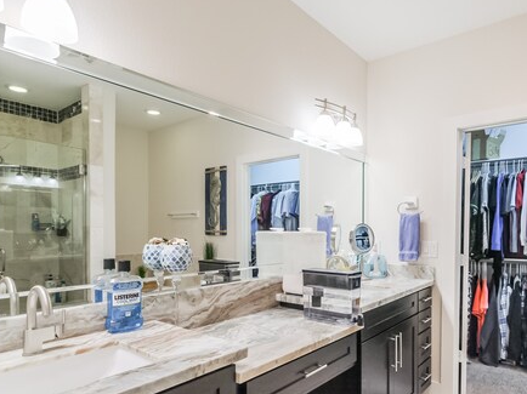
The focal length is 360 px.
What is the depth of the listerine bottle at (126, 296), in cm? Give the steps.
Edge pixels: (123, 260), (123, 332)
Physical size ≈ 27.0 cm
Size in pixels = 332 − 260 = 72 px
Distance = focal length × physical size ÷ size in pixels = 360 × 27.0 ÷ 72 = 135.0 cm
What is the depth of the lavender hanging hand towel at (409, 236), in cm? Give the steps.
Edge pixels: (409, 211), (409, 261)
Physical size ≈ 39.3 cm
Size in pixels = 261 − 211 = 50 px
Distance = focal length × physical size ÷ size in pixels = 360 × 39.3 ÷ 50 = 283.0 cm
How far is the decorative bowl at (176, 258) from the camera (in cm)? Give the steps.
Edge pixels: (161, 258), (191, 258)
Physical size ≈ 13.4 cm
Size in pixels = 191 − 161 = 30 px
Distance = focal length × physical size ÷ size in pixels = 360 × 13.4 ÷ 30 = 160.8 cm
